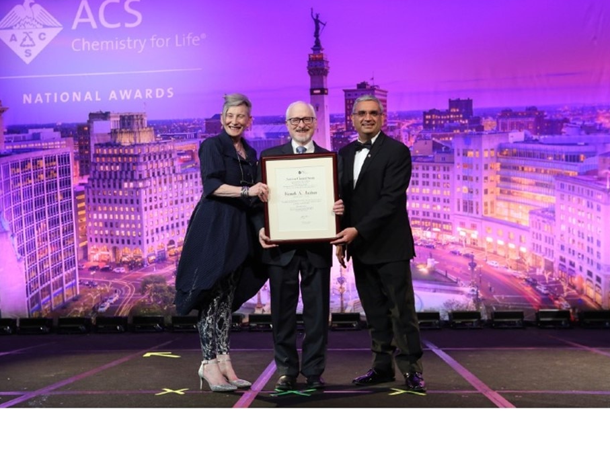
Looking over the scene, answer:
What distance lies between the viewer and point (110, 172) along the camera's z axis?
29.6 feet

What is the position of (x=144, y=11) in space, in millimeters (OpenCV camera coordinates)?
(-1585, -2212, 7967)

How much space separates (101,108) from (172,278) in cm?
191

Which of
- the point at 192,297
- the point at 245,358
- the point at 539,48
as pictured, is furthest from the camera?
the point at 539,48

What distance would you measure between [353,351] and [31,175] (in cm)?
433

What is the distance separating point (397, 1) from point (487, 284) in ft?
9.88

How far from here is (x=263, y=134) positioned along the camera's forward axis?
839 cm

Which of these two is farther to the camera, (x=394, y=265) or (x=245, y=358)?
(x=245, y=358)

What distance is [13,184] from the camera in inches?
337

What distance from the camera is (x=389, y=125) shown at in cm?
826

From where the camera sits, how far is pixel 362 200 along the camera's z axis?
4.62m

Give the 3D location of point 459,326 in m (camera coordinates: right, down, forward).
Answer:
(1.50, 0.89, 7.91)

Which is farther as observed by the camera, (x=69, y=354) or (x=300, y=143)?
(x=69, y=354)

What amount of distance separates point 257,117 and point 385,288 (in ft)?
13.0

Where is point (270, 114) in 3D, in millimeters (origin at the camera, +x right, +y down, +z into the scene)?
(-346, -1223, 8144)

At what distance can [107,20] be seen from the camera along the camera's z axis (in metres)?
8.07

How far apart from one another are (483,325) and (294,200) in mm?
4110

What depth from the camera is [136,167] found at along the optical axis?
353 inches

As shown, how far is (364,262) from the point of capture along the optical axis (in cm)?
461

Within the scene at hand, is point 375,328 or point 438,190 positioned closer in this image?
point 375,328

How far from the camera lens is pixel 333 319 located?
310 inches

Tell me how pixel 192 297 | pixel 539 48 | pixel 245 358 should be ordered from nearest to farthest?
pixel 192 297 < pixel 245 358 < pixel 539 48

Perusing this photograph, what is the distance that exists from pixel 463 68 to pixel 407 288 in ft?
13.5
